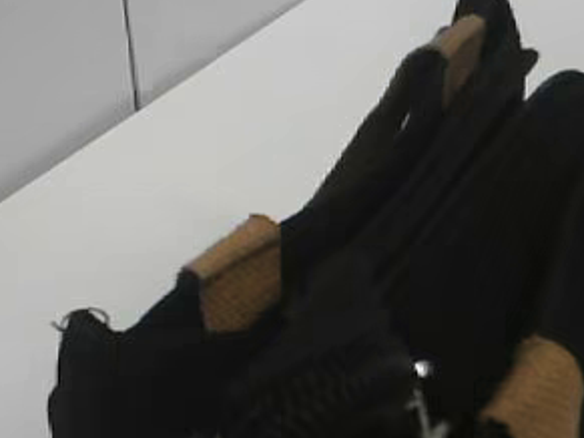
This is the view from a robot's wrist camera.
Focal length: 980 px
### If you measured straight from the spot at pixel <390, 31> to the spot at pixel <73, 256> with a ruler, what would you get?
0.281 metres

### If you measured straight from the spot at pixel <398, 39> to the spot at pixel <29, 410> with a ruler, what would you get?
0.359 metres

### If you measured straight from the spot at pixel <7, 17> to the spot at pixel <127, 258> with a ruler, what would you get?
0.142 metres

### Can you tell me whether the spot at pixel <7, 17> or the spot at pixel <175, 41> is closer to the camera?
the spot at pixel <7, 17>

